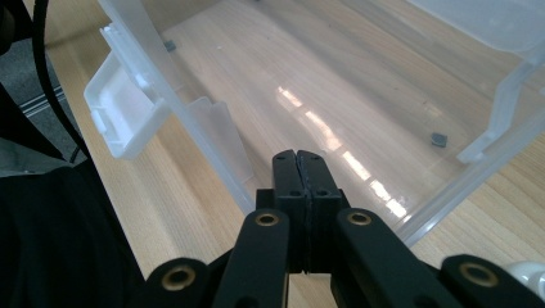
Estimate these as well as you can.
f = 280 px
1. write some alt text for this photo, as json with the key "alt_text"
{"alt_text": "a black gripper over a clear plastic bin on a light wooden table"}
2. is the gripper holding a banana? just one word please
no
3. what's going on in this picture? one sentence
a black gripper with its fingers together points into a clear plastic container on a light wood surface, with a couple of small grey bits inside and someone's dark clothing or fabric at the lower left.
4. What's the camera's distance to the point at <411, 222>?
Depth: 191 mm.
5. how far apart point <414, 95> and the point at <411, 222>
That's roughly 112 mm.
